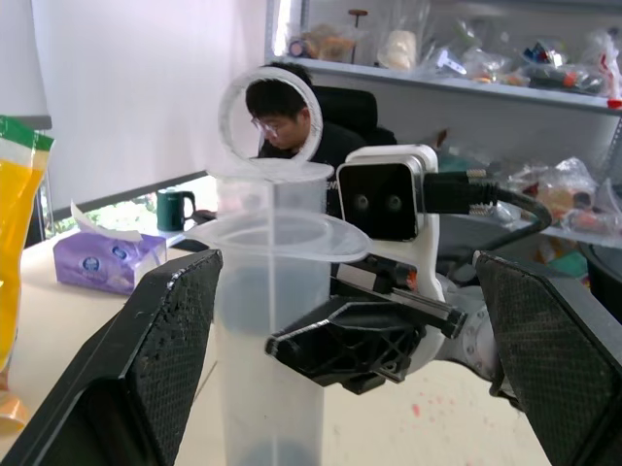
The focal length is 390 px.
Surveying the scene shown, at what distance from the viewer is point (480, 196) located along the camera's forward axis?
18.1 cm

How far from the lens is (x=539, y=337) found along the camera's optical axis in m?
0.074

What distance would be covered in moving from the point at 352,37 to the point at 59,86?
95.7cm

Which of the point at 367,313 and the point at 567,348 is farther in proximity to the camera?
the point at 367,313

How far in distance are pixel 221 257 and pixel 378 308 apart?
78 millimetres

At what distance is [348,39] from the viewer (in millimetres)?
1365

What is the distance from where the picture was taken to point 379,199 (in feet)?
0.602

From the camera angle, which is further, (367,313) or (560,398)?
(367,313)

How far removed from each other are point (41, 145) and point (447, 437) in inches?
19.06

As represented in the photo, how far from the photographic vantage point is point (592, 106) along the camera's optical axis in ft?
3.961

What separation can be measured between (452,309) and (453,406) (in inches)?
12.64

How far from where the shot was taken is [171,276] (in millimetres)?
75

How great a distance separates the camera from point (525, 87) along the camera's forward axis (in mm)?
1219

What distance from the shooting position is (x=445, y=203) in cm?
17.8

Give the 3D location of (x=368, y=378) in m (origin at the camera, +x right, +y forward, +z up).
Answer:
(0.022, 0.145, -0.053)

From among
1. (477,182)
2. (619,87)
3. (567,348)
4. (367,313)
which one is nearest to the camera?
(567,348)

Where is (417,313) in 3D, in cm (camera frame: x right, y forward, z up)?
(4.5, 16.2, -3.2)
